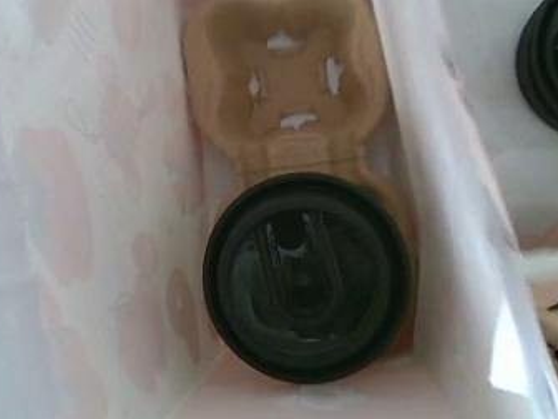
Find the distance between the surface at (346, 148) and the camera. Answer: 35.4 cm
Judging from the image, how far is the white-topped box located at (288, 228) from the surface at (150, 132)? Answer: not found
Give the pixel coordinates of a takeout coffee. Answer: (306, 278)
